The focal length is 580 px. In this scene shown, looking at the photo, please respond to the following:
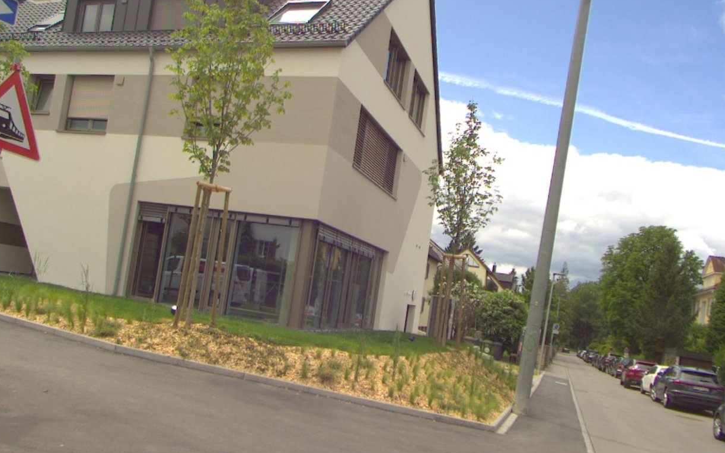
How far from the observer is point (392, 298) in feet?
70.2

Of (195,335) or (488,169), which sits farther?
(488,169)

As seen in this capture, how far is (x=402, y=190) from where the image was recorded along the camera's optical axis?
69.5 ft

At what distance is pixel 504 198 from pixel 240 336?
8.53 metres

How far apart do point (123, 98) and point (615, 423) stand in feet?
51.2

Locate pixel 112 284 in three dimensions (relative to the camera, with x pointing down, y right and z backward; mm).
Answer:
(1580, -7036, -16095)

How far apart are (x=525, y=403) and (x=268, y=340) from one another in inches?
221

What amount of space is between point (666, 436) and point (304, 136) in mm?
10710

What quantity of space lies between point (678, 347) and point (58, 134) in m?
52.1

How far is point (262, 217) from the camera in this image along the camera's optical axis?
14977 mm

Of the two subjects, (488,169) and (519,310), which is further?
(519,310)

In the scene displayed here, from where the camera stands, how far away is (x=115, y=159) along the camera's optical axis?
1668 centimetres

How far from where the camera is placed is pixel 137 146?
16.4 m

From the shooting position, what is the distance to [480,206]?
15.3 metres

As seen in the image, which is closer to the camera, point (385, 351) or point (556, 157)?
point (385, 351)

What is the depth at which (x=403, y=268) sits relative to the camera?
2248 cm

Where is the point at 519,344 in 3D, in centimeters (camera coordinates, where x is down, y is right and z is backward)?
(702, 965, -3630)

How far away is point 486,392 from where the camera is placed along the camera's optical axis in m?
11.4

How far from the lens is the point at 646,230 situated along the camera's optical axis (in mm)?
70016

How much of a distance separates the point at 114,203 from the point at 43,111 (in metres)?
4.49

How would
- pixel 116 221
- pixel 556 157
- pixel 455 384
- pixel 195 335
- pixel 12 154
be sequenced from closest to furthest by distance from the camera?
pixel 12 154
pixel 195 335
pixel 455 384
pixel 556 157
pixel 116 221

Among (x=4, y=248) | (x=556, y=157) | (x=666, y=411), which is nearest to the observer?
(x=556, y=157)

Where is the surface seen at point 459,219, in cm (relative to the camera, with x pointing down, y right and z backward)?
(-17, 247, -1512)
